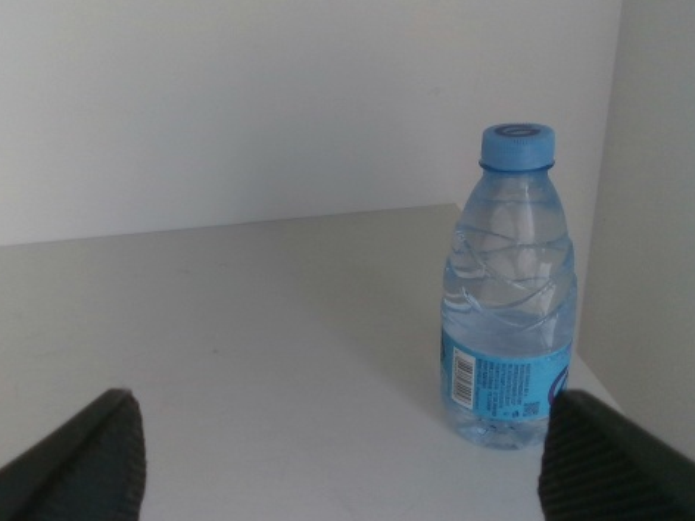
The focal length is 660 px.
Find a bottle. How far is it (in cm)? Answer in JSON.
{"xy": [508, 300], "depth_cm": 31.6}
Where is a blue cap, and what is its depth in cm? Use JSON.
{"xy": [519, 144], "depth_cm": 29.7}
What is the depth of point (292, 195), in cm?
64.1
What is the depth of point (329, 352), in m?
0.437
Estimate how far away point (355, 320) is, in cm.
47.1
